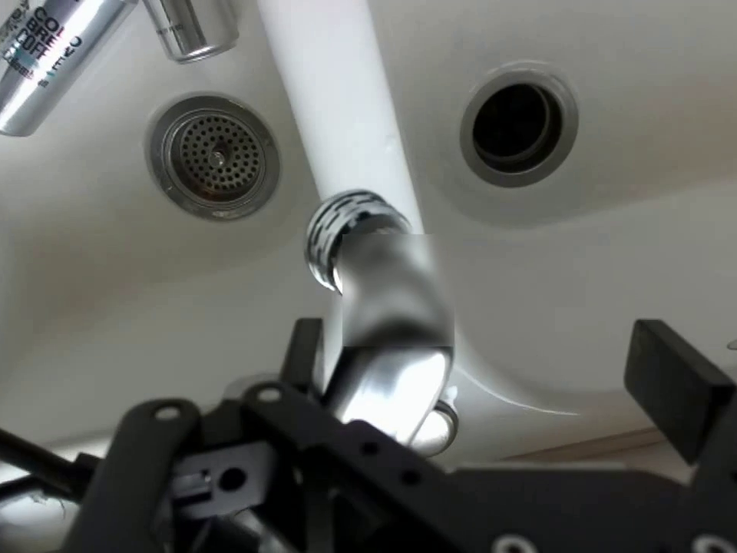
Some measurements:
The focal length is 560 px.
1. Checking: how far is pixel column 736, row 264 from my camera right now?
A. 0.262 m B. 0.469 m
B
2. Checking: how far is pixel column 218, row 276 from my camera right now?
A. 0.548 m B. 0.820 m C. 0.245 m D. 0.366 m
A
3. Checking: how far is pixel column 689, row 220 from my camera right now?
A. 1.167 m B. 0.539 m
B
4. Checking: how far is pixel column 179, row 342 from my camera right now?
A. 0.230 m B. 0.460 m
B
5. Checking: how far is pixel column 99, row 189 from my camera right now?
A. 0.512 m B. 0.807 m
A
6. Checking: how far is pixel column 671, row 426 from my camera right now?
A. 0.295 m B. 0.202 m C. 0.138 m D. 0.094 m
C
